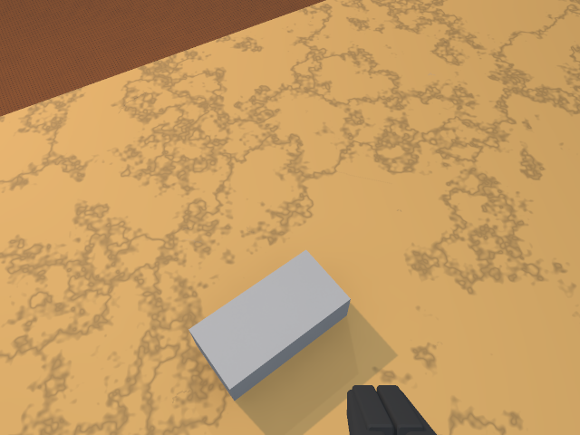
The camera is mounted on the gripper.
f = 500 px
Estimate how far the block seen at x=270, y=323 lies from point x=154, y=393 in the physical scene. No need to be exact. Reply in plain English.
Answer:
The estimated distance from the block seen at x=270, y=323 to point x=154, y=393 is 2 inches.
What's the camera depth reading for the block seen at x=270, y=323? No need to be exact. Reply in plain English.
Answer:
The distance between the lens and the block seen at x=270, y=323 is 7 inches.
Not the pixel distance, the real one: how far is point x=217, y=143 from point x=449, y=341? No need to be exact. Reply in plain English.
Answer:
Measured in 3D, the distance from point x=217, y=143 to point x=449, y=341 is 6 inches.
